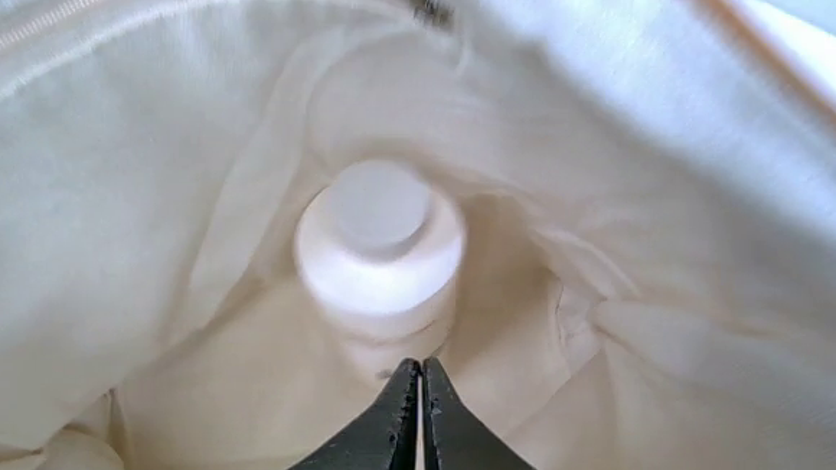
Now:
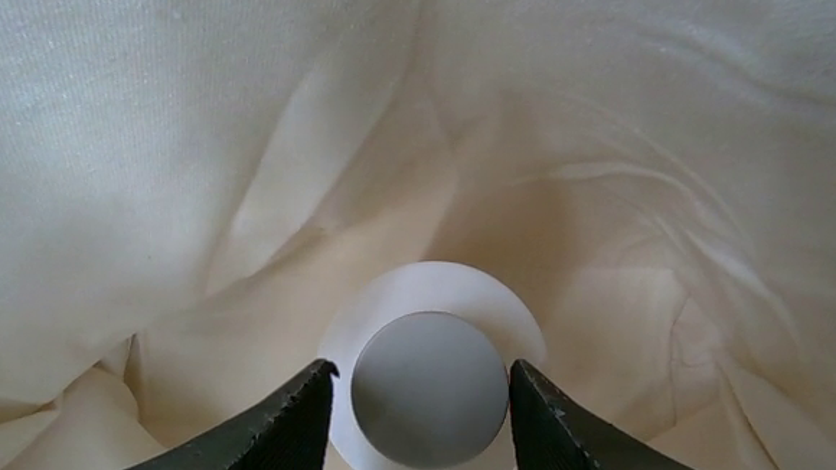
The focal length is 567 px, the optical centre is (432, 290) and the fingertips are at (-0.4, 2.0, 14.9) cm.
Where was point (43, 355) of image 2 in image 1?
[38, 406]
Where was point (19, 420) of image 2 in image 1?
[13, 461]
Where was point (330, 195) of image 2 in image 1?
[262, 246]
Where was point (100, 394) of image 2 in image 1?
[82, 450]
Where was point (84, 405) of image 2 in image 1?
[68, 458]
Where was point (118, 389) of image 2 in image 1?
[100, 447]
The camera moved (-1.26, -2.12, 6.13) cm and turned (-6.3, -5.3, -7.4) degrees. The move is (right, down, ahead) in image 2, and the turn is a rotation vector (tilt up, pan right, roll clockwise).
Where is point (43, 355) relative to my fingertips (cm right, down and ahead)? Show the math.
Same point in image 1: (38, 406)
Lens distortion: small
Without the rotation = (38, 406) rotated by (6.3, 5.3, 7.4) degrees = (108, 293)
Disparity in x = 108 − 43 = 65 px
Pixels from centre = 108 − 432 = -324 px
Depth = (focal length × move right − pixels from centre × move ahead) ÷ disparity = (567 × (-1.26) − (-324) × 6.13) ÷ 65 = (-714.42 − (-1986.12)) ÷ 65 = 1271.7 ÷ 65 = 19.6 cm
Right of the camera ≈ -13.6 cm
Down from the camera ≈ 2.3 cm
Offset = (right, down, depth) − fingertips = (-13.6, 2.3, 19.6) − (-0.4, 2.0, 14.9) = (-13.2, 0.3, 4.7) cm
Between the fingers? no
